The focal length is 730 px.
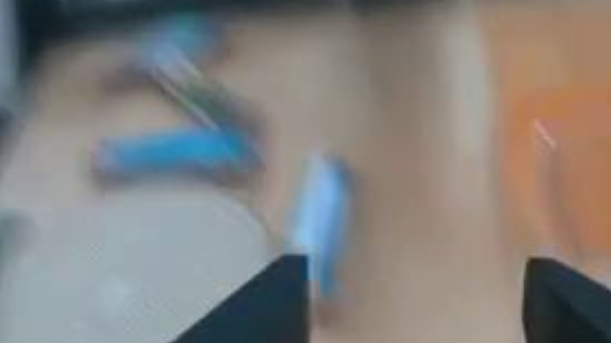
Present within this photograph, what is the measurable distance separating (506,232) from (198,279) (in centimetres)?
19.2

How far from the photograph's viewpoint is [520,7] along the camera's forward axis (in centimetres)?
61.5

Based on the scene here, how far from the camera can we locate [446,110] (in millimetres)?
539

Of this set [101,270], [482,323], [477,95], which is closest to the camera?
[482,323]

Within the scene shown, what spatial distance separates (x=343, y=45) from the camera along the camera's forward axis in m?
0.630

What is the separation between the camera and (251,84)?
2.010ft

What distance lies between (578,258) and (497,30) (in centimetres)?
24.9

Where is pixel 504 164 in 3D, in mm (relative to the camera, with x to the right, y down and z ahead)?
(135, -5, 485)

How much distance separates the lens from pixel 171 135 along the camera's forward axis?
0.574 m

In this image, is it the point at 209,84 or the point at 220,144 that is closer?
the point at 220,144

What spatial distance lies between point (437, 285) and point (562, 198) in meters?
0.104

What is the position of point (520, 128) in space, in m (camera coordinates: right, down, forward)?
(0.152, -0.030, 0.505)

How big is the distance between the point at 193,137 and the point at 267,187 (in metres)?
0.072

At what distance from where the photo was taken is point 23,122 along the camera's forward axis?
2.061 feet

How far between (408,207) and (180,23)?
1.110ft

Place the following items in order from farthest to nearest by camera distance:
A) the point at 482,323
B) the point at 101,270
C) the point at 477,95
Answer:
the point at 477,95 > the point at 101,270 > the point at 482,323

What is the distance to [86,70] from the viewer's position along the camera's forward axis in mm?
674

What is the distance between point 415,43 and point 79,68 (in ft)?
1.007

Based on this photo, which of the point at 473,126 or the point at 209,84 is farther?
the point at 209,84

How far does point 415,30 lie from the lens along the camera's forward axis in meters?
0.630

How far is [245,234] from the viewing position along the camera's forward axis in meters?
0.471

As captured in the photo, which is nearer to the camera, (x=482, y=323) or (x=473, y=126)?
(x=482, y=323)

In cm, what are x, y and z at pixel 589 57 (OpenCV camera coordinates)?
(21.9, -8.8, 54.6)
